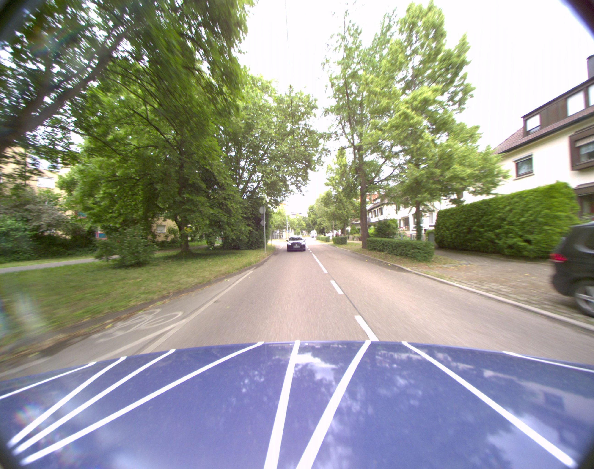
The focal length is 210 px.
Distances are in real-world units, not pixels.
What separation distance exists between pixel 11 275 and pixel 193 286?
827 cm

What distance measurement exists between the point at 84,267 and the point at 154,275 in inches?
223

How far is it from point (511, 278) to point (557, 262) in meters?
3.37

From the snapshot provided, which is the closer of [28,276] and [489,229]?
[28,276]

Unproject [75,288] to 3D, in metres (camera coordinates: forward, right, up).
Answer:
(6.17, -6.60, -1.54)

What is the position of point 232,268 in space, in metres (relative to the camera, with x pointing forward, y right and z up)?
(9.42, -2.98, -1.43)

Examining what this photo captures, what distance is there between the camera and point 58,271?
9237mm

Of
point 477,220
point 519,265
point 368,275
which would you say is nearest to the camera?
point 368,275

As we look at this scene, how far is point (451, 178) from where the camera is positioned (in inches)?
267

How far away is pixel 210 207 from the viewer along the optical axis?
475 inches

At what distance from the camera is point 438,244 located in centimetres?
1413

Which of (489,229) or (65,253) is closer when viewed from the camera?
(489,229)

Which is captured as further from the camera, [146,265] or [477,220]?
[477,220]

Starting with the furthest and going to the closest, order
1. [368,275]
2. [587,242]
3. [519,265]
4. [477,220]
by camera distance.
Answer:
1. [477,220]
2. [519,265]
3. [368,275]
4. [587,242]

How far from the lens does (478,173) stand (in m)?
7.86

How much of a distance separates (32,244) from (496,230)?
2943 centimetres

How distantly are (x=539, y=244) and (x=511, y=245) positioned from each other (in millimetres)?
1070

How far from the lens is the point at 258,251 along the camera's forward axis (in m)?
18.6

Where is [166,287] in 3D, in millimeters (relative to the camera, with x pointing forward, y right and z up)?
(6321, -3996, -1529)

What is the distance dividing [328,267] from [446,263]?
5.40 metres

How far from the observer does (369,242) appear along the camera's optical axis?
1499 centimetres

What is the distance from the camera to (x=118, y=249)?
30.3 feet

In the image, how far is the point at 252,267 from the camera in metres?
10.6
